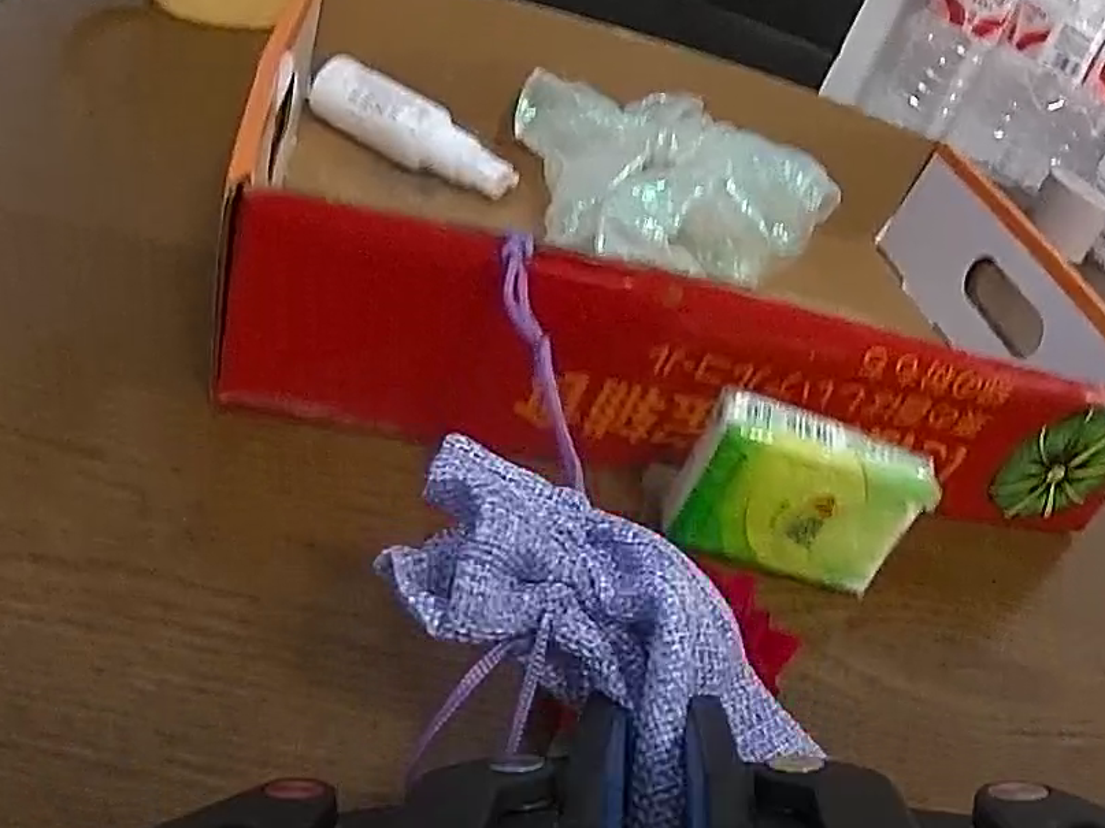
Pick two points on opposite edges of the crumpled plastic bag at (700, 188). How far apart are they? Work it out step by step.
Actual size ≈ 12.5 cm
Edge pixels: (536, 156), (830, 214)
Apparent size = √((830 − 536)² + (214 − 156)²) = 300 px
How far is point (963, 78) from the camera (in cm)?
73.2
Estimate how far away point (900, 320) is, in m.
0.484
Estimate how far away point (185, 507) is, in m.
0.242
